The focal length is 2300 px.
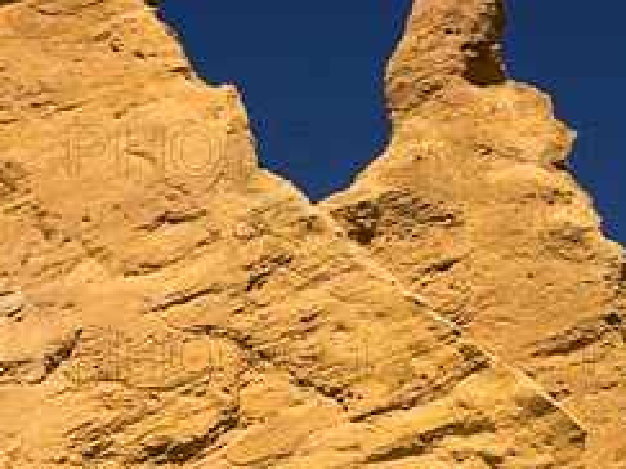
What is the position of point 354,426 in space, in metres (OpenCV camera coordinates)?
(0.31, 1.42, 17.02)

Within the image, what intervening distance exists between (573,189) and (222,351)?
10.2 metres

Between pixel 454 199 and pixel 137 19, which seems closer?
pixel 137 19

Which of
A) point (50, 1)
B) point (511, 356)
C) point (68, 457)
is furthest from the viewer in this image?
point (511, 356)

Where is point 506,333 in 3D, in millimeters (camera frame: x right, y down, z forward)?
(2079, 1067, 24703)

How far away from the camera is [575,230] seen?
1017 inches

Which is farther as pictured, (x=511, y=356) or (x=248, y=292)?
(x=511, y=356)

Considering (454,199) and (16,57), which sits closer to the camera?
(16,57)

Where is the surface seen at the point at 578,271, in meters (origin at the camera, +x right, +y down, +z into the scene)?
(2.91, 0.41, 25.18)

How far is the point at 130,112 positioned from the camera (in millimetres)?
19218

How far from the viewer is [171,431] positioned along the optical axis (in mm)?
17183

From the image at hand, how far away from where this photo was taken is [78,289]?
18148 millimetres

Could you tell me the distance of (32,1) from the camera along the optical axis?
2045 cm

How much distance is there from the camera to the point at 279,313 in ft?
57.5

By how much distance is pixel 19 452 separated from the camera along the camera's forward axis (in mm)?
17374

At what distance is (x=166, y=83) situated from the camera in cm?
1934

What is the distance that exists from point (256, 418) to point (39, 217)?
9.43ft

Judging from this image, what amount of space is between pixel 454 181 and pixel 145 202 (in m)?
9.21

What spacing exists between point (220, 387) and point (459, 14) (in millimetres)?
13102

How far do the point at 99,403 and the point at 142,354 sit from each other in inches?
19.9

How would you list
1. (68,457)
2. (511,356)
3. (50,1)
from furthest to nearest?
(511,356) → (50,1) → (68,457)

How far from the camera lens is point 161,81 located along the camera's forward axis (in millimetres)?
19388

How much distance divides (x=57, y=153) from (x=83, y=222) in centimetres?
90
